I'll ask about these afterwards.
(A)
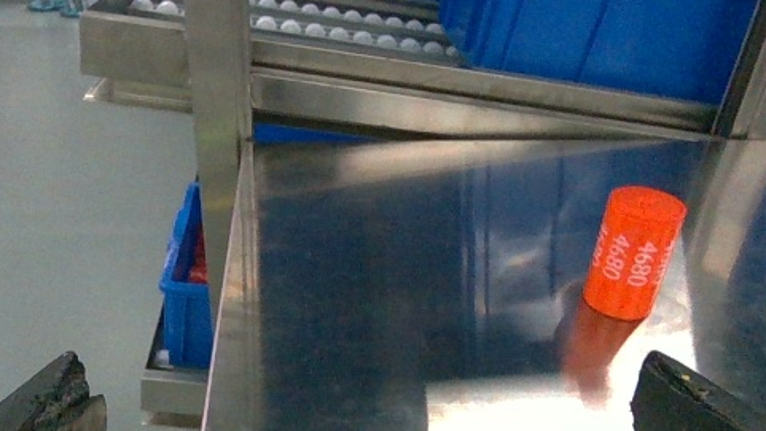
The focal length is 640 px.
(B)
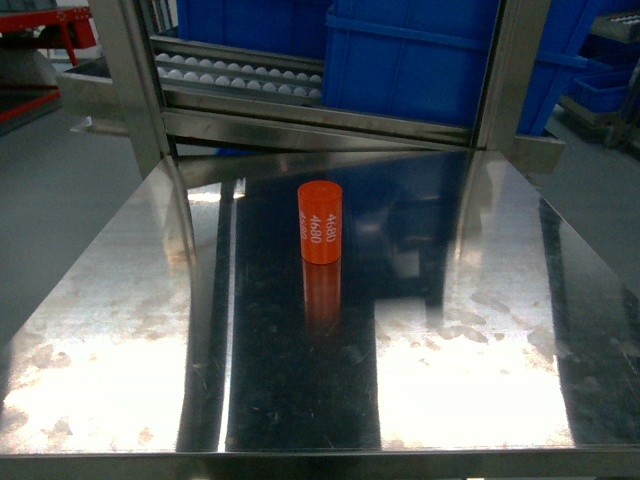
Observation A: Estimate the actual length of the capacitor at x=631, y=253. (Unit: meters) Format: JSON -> {"estimate_m": 0.096}
